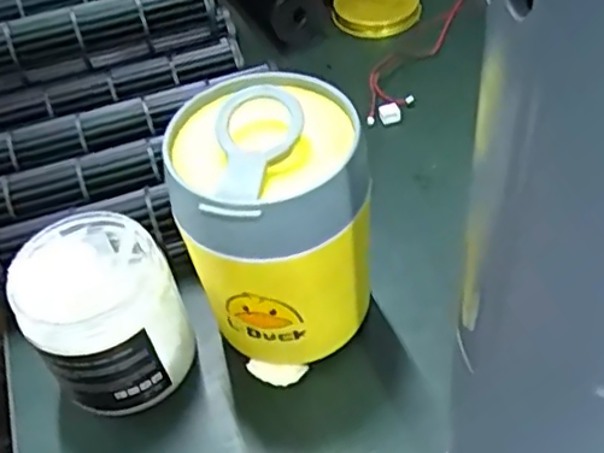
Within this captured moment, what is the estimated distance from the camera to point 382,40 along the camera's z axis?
1.939ft

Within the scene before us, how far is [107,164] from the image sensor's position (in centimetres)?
47.4

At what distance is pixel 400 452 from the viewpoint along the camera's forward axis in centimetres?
35.8

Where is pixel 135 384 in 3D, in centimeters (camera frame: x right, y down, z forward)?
(-8.3, 7.9, 37.0)

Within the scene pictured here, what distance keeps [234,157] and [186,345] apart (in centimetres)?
12.1

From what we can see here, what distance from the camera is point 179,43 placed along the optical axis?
53.7cm

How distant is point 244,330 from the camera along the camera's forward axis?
1.219 feet

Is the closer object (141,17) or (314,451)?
(314,451)

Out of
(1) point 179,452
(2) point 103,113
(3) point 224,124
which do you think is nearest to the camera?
(3) point 224,124

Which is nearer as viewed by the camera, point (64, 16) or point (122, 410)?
point (122, 410)

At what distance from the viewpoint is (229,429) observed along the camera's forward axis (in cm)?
37.5

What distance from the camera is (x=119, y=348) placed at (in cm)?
34.6

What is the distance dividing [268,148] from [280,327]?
0.09 meters

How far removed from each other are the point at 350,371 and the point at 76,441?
145 millimetres

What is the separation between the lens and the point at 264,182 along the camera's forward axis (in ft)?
1.03

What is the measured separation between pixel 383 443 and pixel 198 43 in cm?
32.1

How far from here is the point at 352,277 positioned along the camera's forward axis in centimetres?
35.4

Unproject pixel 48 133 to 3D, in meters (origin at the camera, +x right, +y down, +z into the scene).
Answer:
(-0.169, -0.062, 0.495)

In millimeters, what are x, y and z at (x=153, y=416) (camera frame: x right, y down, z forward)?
(-78, 99, 387)

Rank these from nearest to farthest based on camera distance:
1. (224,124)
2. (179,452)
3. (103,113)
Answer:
(224,124) < (179,452) < (103,113)

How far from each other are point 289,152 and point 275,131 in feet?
0.04

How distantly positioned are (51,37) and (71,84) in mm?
34

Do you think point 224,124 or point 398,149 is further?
point 398,149
